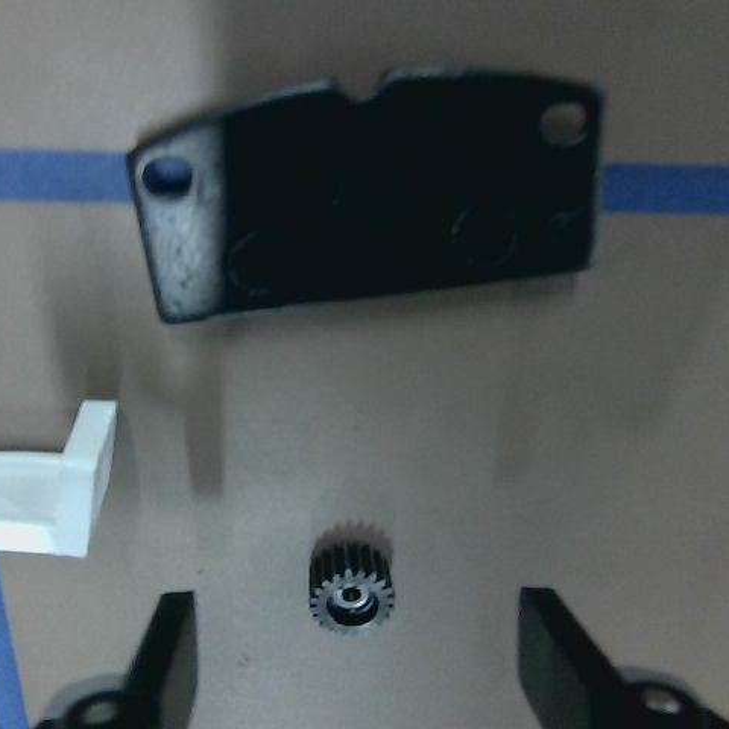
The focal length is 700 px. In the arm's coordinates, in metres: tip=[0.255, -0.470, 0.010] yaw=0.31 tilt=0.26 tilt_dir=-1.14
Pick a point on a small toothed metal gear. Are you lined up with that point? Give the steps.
Small toothed metal gear: at (353, 577)
Going straight down, the gripper lands at: (348, 577)
Gap right in the image ≈ 0.001 m
Gap up in the image ≈ 0.001 m
Image right, in the arm's axes = (cos(yaw), sin(yaw)) = (cos(0.31), sin(0.31)) = (0.952, 0.305)
Image up, in the arm's axes = (-sin(yaw), cos(yaw)) = (-0.305, 0.952)
Move = gap right · image right + gap up · image up = 0.001 · (0.952, 0.305) + 0.001 · (-0.305, 0.952) = (0.001, 0.001) m
Goal = tip + move = (0.255, -0.470) + (0.001, 0.001) = (0.256, -0.469) m
Distance to move = √(0.001² + 0.001²) = 0.001 m
Lined up (within 0.02 m)? 0.001 < 0.02, so yes
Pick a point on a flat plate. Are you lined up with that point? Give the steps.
Flat plate: at (365, 189)
Going straight down, the gripper lands at: (348, 577)
Gap right in the image ≈ 0.002 m
Gap up in the image ≈ 0.095 m
Image right, in the arm's axes = (cos(yaw), sin(yaw)) = (cos(0.31), sin(0.31)) = (0.952, 0.305)
Image up, in the arm's axes = (-sin(yaw), cos(yaw)) = (-0.305, 0.952)
Move = gap right · image right + gap up · image up = 0.002 · (0.952, 0.305) + 0.095 · (-0.305, 0.952) = (-0.027, 0.091) m
Goal = tip + move = (0.255, -0.470) + (-0.027, 0.091) = (0.228, -0.379) m
Distance to move = √((-0.027)² + 0.091²) = 0.095 m
Lined up (within 0.02 m)? 0.095 ≥ 0.02, so no
